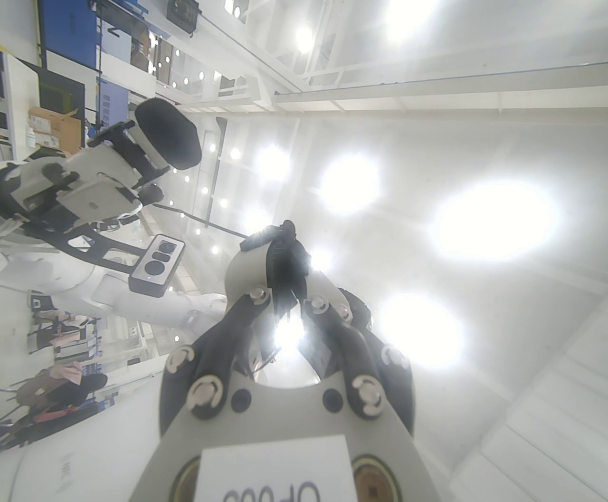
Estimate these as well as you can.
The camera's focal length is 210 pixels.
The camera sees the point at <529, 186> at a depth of 1700 millimeters.
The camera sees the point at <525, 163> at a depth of 1805 millimeters.
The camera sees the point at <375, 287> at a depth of 2831 millimeters.
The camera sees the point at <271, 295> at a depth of 110 millimeters.
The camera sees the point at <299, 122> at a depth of 3413 millimeters.
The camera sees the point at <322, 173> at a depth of 3259 millimeters.
